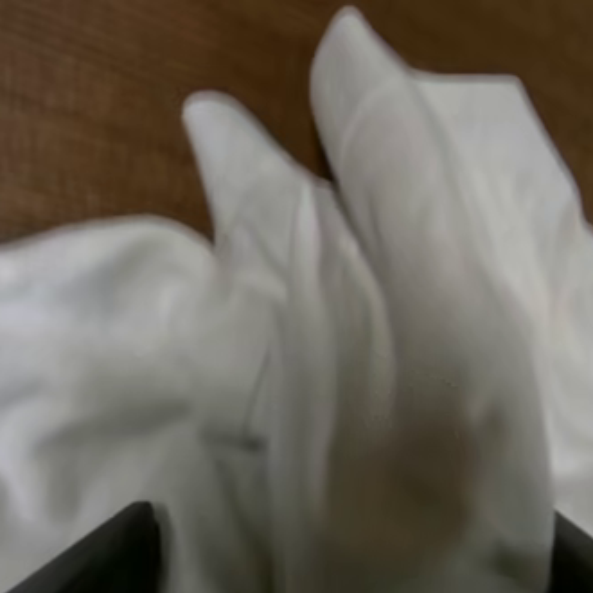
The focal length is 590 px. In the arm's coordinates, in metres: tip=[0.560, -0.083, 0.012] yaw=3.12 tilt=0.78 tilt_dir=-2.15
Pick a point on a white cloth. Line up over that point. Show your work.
White cloth: pixel (309, 383)
Going straight down, the gripper lands at: (332, 529)
Error right in the picture: about -0.003 m
Error up in the picture: about 0.024 m
Picture right, in the arm's axes = (cos(yaw), sin(yaw)) = (cos(3.12), sin(3.12)) = (-1.000, 0.022)
Picture up, in the arm's axes = (-sin(yaw), cos(yaw)) = (-0.022, -1.000)
Move = error right * picture right + error up * picture up = -0.003 * (-1.000, 0.022) + 0.024 * (-0.022, -1.000) = (0.002, -0.024) m
New position = tip + move = (0.560, -0.083) + (0.002, -0.024) = (0.562, -0.107) m
Distance to move = sqrt(0.002^2 + (-0.024)^2) = 0.024 m
Lined up before the move (within 0.02 m)? 0.024 >= 0.02, so no
